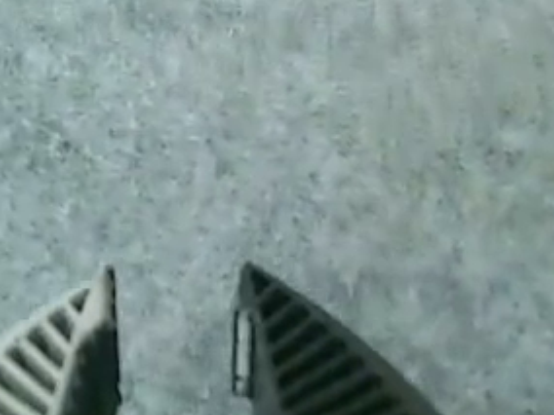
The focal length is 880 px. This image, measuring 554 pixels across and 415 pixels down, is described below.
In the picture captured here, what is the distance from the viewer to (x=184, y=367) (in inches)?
7.05

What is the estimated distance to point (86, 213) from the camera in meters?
0.184

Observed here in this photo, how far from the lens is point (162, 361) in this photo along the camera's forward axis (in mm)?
179

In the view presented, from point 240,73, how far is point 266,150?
19 millimetres

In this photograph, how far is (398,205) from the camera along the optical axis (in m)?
0.193

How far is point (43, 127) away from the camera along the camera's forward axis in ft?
0.615

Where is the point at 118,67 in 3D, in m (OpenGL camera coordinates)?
(-0.035, 0.031, -0.192)

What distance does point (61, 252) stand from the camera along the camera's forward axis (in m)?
0.182

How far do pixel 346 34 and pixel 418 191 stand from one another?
1.54 inches

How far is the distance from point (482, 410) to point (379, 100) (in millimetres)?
69

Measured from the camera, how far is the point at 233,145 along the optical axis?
19.1 centimetres

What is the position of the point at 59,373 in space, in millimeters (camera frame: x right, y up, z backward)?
(-26, -20, -106)

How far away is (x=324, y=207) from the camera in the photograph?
190 mm

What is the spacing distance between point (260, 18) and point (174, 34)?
20mm

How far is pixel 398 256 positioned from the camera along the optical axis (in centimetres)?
19.0

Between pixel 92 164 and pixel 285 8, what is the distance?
56mm

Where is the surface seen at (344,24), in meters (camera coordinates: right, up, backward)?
(0.015, 0.041, -0.201)

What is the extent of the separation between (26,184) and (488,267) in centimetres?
10.0
